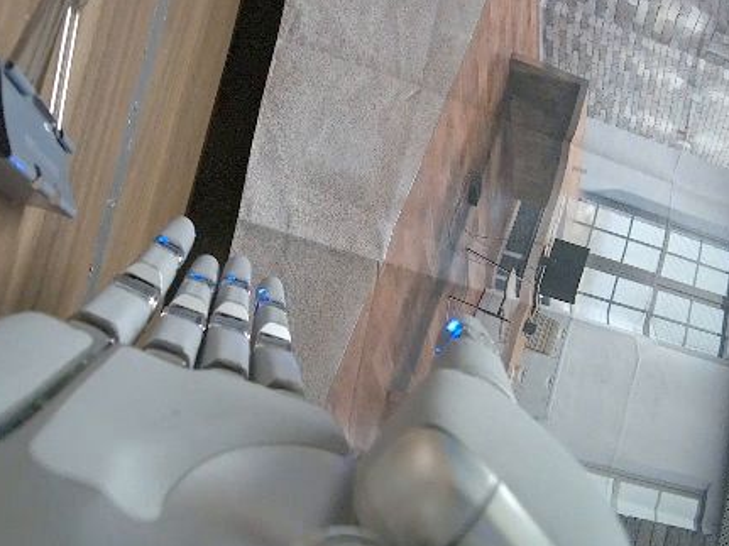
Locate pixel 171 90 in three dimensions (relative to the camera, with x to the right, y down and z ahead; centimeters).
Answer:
(-16.5, -14.4, 29.6)

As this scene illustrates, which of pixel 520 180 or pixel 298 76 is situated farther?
pixel 520 180

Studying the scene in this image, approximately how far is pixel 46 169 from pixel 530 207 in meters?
0.56

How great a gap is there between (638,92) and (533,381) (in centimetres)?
40.9

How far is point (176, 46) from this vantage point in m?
0.28

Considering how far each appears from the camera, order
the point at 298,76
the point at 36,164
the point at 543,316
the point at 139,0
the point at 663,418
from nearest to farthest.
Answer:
the point at 36,164 < the point at 139,0 < the point at 298,76 < the point at 543,316 < the point at 663,418

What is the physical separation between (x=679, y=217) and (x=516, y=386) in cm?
33.4

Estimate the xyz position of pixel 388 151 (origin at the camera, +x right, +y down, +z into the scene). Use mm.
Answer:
(25, -148, 509)

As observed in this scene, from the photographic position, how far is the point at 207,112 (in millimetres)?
442

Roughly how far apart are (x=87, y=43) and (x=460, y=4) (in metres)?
0.51

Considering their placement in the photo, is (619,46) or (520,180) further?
(619,46)

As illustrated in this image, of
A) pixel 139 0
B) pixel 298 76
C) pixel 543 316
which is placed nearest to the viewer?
pixel 139 0

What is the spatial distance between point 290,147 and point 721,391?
2.347 feet

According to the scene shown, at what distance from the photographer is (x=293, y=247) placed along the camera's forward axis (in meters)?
0.47

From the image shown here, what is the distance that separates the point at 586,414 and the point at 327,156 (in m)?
0.50

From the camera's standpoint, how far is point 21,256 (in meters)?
0.15

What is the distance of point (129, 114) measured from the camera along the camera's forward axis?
22.4cm

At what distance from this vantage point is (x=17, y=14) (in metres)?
0.12

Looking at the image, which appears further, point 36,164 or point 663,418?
point 663,418

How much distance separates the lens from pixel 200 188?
47.2 centimetres

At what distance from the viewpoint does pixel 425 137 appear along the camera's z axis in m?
0.52

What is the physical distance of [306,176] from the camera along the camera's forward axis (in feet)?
1.56

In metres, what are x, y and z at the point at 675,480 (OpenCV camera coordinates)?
(0.445, 0.284, 0.645)
